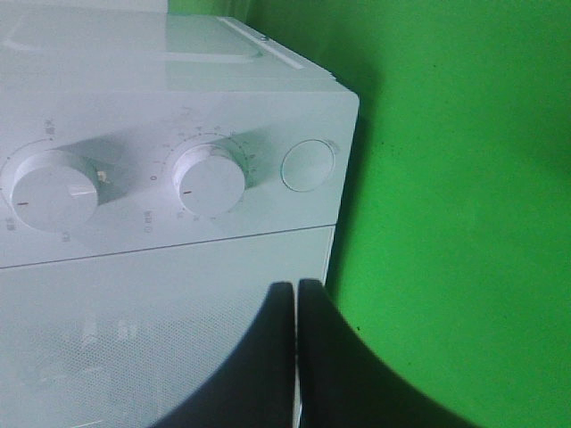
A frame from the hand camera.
Does the round button measure wider than 6 centimetres across? Answer yes or no.

No

Find the depth of the round button. Roughly is fine.

About 27 centimetres

